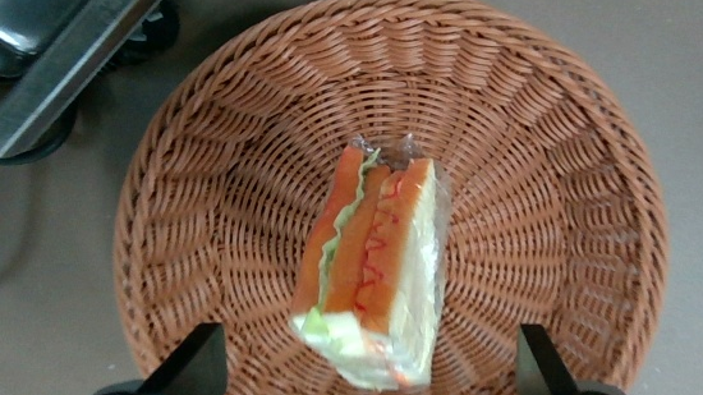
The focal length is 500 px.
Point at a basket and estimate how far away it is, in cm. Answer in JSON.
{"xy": [537, 118], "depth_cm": 28.4}
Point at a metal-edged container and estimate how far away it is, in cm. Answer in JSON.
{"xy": [102, 3], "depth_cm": 21.0}
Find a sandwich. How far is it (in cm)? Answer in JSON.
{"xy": [371, 265], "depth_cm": 20.2}
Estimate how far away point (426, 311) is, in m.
0.237
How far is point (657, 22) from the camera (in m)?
0.302
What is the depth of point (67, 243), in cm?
30.8
